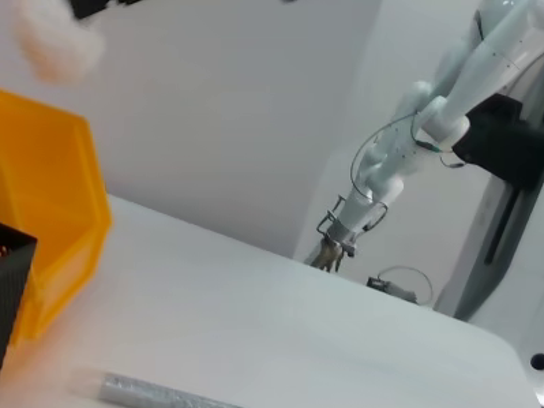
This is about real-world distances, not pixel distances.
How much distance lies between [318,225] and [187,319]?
1.481 meters

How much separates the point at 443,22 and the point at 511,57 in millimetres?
388

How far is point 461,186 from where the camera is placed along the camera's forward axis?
7.197 ft

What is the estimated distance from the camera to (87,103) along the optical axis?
78.7 centimetres

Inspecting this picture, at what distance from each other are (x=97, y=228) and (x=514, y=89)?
5.522 ft

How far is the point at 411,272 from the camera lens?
226.5 cm

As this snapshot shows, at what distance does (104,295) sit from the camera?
1.879 ft

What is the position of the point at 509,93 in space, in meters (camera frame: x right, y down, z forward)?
(0.559, -0.263, 2.015)

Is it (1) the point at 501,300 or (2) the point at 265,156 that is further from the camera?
(1) the point at 501,300

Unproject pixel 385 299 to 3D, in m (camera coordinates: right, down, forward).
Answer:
(0.100, 0.085, 0.759)

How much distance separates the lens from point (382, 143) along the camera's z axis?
190.7cm

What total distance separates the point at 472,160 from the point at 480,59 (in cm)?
25.3

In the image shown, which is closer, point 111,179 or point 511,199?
point 111,179

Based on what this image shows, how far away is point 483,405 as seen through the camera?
2.006 ft

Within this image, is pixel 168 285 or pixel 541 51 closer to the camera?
pixel 168 285

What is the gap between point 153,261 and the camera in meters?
0.661

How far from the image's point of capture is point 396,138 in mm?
1869
